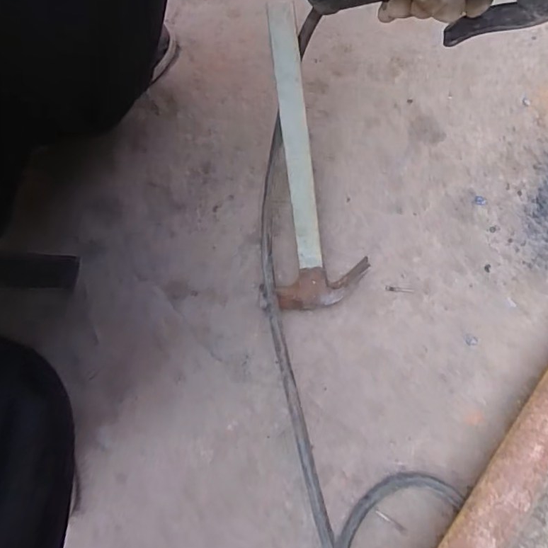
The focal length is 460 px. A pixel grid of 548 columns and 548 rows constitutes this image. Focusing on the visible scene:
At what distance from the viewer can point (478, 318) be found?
0.52 m

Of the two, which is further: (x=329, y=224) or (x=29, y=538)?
(x=329, y=224)

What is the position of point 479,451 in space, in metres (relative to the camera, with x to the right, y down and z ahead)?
(0.222, 0.179, 0.519)

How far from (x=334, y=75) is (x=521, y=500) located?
19.70 inches

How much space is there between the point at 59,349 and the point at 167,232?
179mm

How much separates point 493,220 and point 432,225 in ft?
0.24

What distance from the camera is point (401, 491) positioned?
1.728 ft

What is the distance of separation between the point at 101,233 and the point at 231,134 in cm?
20.0

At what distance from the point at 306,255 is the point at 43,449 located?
284mm

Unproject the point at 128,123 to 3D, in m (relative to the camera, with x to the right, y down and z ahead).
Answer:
(-0.188, -0.205, 0.607)

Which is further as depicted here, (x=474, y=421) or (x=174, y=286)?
(x=174, y=286)

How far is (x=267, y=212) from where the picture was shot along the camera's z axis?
52.1 centimetres

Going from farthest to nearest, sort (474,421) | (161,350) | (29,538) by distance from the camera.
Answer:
(161,350) > (474,421) > (29,538)

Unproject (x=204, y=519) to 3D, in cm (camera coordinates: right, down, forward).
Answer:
(-6.3, 23.8, 55.3)

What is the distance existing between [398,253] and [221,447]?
11.20 inches

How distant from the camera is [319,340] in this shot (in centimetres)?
54.9

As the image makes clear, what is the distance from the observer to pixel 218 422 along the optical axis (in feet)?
1.83

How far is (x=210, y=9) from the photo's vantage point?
613mm

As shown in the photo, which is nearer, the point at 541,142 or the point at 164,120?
the point at 541,142

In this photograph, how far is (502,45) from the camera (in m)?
0.54

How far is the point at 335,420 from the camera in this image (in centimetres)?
53.8

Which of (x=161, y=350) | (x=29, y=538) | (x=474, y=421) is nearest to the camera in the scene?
(x=29, y=538)

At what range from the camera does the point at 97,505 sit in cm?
57.2
